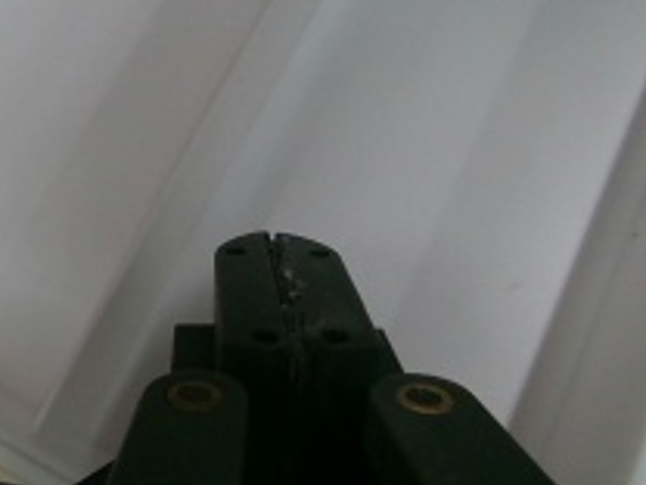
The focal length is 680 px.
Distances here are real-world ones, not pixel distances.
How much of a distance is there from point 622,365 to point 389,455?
0.063m

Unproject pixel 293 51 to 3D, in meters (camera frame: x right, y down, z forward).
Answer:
(-0.007, -0.040, 0.141)

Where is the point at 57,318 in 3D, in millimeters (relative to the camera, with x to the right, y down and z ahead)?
(-51, 15, 123)

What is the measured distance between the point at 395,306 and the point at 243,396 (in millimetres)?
65

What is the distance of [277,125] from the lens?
138 millimetres

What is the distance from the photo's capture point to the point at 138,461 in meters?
0.060

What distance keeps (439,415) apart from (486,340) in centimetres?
6.2

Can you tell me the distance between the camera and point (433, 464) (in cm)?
6.5

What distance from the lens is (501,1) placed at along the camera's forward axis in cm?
14.8

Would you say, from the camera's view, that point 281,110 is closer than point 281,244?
No

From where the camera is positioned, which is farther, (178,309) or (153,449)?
(178,309)

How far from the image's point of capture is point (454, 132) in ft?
0.461

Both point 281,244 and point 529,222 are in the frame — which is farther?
point 529,222

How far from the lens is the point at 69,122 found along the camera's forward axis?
134 mm

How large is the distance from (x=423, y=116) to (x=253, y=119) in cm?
3.4

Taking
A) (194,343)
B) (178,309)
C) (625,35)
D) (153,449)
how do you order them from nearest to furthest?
1. (153,449)
2. (194,343)
3. (178,309)
4. (625,35)

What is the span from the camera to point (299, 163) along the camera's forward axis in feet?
0.450

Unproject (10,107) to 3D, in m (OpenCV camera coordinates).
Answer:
(-0.065, -0.029, 0.134)

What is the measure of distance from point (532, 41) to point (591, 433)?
0.255 ft

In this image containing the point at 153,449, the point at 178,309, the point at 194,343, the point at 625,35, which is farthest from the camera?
the point at 625,35

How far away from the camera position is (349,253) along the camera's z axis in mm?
134

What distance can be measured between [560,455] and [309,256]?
0.058m

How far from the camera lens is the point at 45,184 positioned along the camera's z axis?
0.130m
